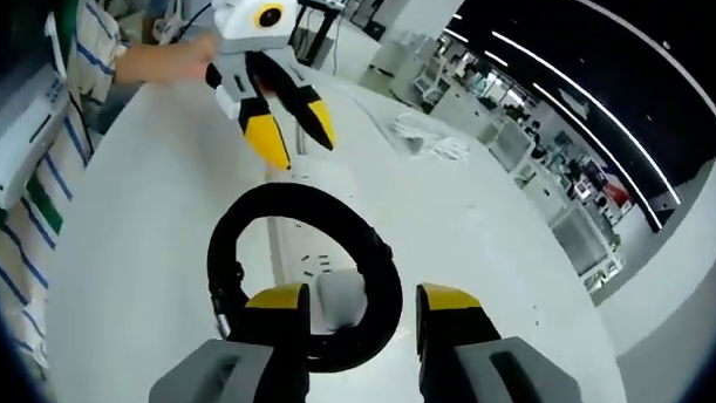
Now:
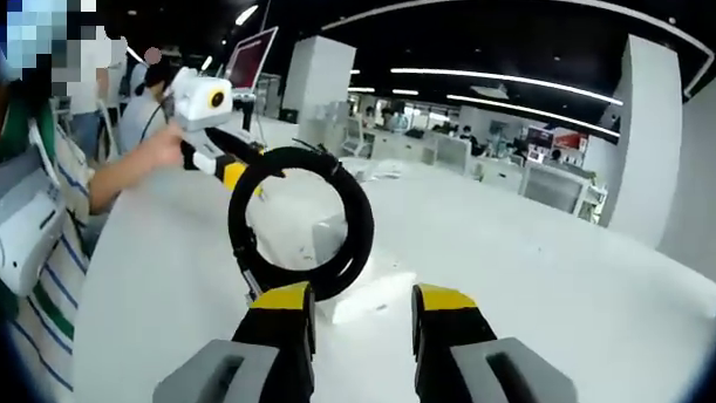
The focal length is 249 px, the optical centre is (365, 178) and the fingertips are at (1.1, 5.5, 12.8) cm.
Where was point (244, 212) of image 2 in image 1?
[236, 238]
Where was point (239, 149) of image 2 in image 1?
[285, 87]
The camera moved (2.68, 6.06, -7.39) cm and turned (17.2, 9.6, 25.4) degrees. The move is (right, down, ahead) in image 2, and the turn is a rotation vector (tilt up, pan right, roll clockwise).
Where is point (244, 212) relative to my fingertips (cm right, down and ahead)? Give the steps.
Same point in image 1: (236, 238)
Lens distortion: large, but it has little effect on this depth
Corrected for the turn = (236, 238) rotated by (-17.2, -9.6, -25.4) degrees = (219, 416)
Disparity in y = 416 - 212 = 204 px
Pixels from centre = 416 - 178 = 238 px
Depth = (focal length * move down - pixels from centre * move ahead) / disparity = (249 * 6.06 - 238 * (-7.39)) / 204 = (1508.94 - (-1758.82)) / 204 = 3267.76 / 204 = 16.0 cm
Right of the camera ≈ -8.6 cm
Down from the camera ≈ 2.4 cm
Offset = (right, down, depth) - fingertips = (-8.6, 2.4, 16.0) - (1.1, 5.5, 12.8) = (-9.7, -3.1, 3.2) cm
Between the fingers? no
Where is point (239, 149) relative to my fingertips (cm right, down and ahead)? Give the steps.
Same point in image 1: (285, 87)
Lens distortion: small
Corrected for the turn = (285, 87) rotated by (-17.2, -9.6, -25.4) degrees = (224, 213)
Disparity in y = 213 - 149 = 64 px
Pixels from centre = 213 - 178 = 35 px
Depth = (focal length * move down - pixels from centre * move ahead) / disparity = (249 * 6.06 - 35 * (-7.39)) / 64 = (1508.94 - (-258.65)) / 64 = 1767.59 / 64 = 27.6 cm
Right of the camera ≈ -15.4 cm
Down from the camera ≈ -3.6 cm
Offset = (right, down, depth) - fingertips = (-15.4, -3.6, 27.6) - (1.1, 5.5, 12.8) = (-16.5, -9.1, 14.8) cm
Between the fingers? no
